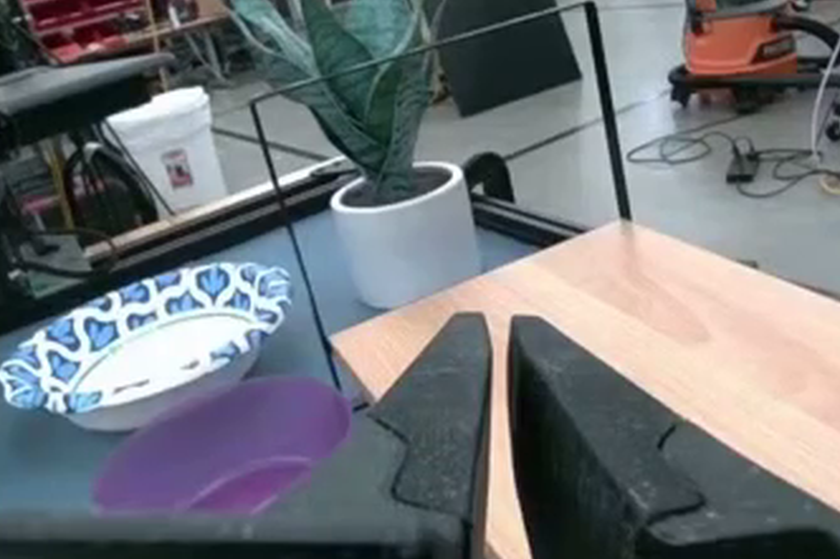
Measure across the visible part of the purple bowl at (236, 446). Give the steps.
Actual size ~ 12.1 cm
Edges: (98, 506), (348, 409)
Apparent size = sqrt((348 - 98)**2 + (506 - 409)**2) = 268 px
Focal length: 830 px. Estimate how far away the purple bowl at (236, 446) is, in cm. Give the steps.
Distance from the camera = focal length * actual size / apparent size = 830 * 12.1 / 268 = 37.5 cm
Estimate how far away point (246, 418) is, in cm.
42.3
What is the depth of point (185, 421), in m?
0.423
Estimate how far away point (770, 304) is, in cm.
35.6
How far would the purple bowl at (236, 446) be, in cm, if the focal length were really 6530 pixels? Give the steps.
Distance from the camera = focal length * actual size / apparent size = 6530 * 12.1 / 268 = 294.8 cm
